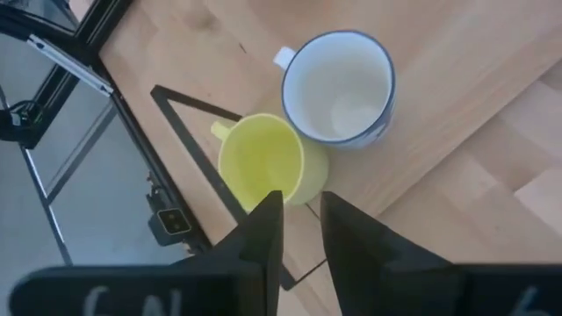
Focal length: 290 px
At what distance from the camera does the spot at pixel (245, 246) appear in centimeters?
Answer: 6.3
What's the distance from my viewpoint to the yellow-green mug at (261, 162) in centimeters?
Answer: 28.7
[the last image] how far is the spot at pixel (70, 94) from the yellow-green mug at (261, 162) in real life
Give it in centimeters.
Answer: 56.2
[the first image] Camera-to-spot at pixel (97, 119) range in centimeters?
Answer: 62.5
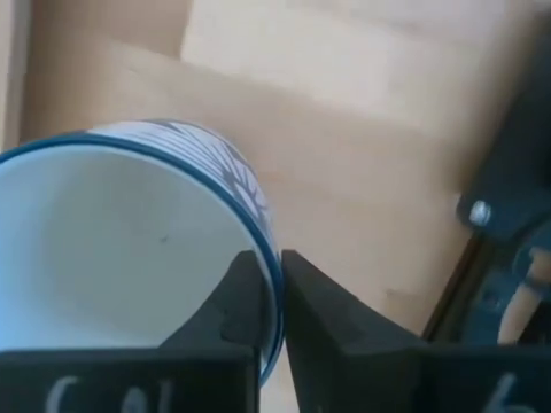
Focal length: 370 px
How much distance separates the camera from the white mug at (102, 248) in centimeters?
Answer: 12.8
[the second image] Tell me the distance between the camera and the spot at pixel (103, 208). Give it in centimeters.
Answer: 12.3
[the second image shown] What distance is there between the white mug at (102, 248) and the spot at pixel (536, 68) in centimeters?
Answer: 20.9
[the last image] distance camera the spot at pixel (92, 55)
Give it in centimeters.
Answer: 20.6
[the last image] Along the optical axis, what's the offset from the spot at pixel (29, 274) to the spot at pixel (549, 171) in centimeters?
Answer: 7.6
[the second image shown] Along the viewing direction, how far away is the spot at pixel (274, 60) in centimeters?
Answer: 20.4
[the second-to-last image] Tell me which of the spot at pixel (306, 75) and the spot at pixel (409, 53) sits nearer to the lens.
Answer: spot at pixel (306, 75)
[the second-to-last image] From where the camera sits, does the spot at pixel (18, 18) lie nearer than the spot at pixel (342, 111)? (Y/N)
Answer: N
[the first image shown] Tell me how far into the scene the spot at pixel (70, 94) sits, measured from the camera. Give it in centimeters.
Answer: 61.0
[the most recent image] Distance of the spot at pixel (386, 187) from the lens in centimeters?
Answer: 22.0
